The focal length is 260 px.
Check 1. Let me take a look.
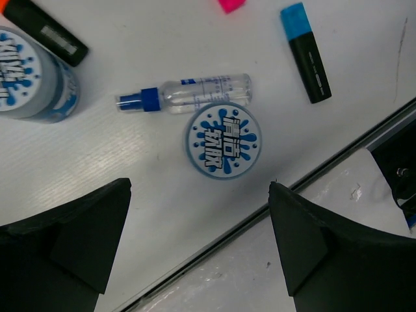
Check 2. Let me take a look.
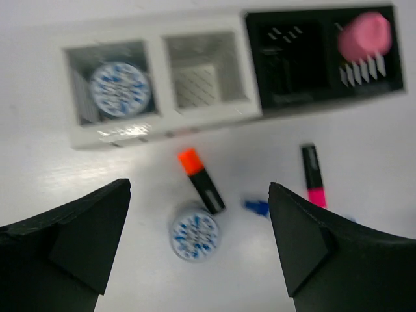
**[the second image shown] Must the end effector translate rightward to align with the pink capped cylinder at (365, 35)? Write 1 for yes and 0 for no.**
1

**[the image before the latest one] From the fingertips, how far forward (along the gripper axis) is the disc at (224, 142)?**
2.3 inches

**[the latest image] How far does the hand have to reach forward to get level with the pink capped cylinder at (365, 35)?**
7.5 inches

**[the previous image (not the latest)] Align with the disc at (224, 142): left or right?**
right

